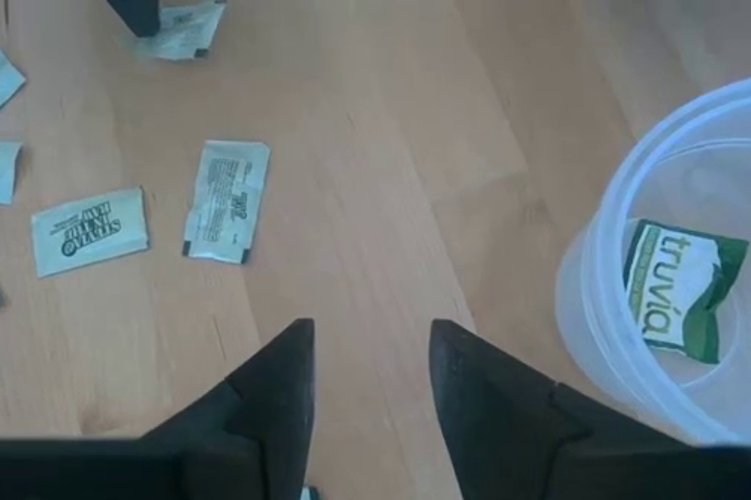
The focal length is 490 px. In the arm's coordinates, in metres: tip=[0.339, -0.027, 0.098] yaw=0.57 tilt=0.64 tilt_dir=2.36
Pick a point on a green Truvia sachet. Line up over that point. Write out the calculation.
Green Truvia sachet: pixel (682, 268)
Where the gripper would land: (382, 374)
Gap right in the image ≈ 0.122 m
Gap up in the image ≈ 0.040 m
Image right, in the arm's axes = (cos(yaw), sin(yaw)) = (cos(0.57), sin(0.57)) = (0.842, 0.540)
Image up, in the arm's axes = (-sin(yaw), cos(yaw)) = (-0.540, 0.842)
Move = gap right × image right + gap up × image up = 0.122 × (0.842, 0.540) + 0.040 × (-0.540, 0.842) = (0.081, 0.100) m
Target = tip + move = (0.339, -0.027) + (0.081, 0.100) = (0.420, 0.073) m
Length of the move = √(0.081² + 0.100²) = 0.129 m
Lined up already (within 0.02 m)? 0.129 ≥ 0.02, so no
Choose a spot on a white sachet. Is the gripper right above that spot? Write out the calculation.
White sachet: pixel (87, 231)
Where the gripper would land: (382, 374)
Gap right in the image ≈ -0.148 m
Gap up in the image ≈ 0.071 m
Image right, in the arm's axes = (cos(yaw), sin(yaw)) = (cos(0.57), sin(0.57)) = (0.842, 0.540)
Image up, in the arm's axes = (-sin(yaw), cos(yaw)) = (-0.540, 0.842)
Move = gap right × image right + gap up × image up = -0.148 × (0.842, 0.540) + 0.071 × (-0.540, 0.842) = (-0.163, -0.020) m
Target = tip + move = (0.339, -0.027) + (-0.163, -0.020) = (0.176, -0.047) m
Length of the move = √((-0.163)² + (-0.020)²) = 0.164 m
Lined up (within 0.02 m)? 0.164 ≥ 0.02, so no
